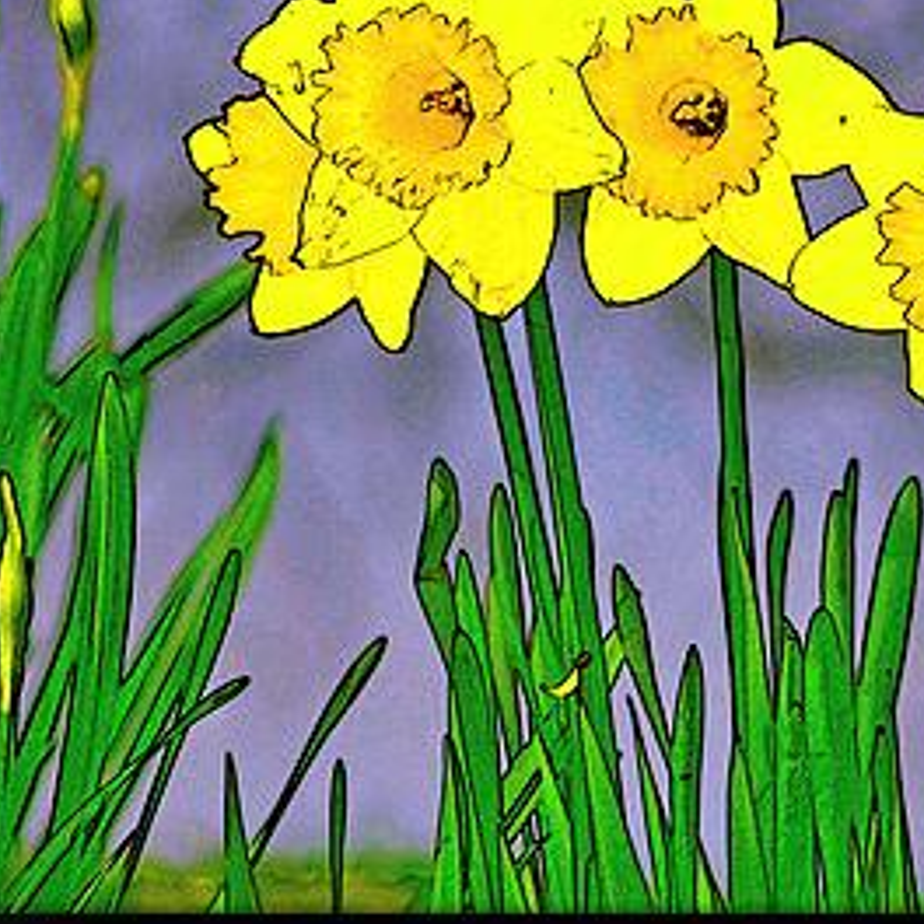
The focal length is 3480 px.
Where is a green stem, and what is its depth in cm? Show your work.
Position in the image: (740, 554)
Edge pixels: (719, 253), (754, 883)
Apparent size = sqrt((754 - 719)^2 + (883 - 253)^2) = 631 px
True size ≈ 17.2 cm
Depth = focal length * true size / apparent size = 3480 * 17.2 / 631 = 94.9 cm
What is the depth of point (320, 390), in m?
0.951
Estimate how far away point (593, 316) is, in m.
0.951
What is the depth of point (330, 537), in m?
0.952
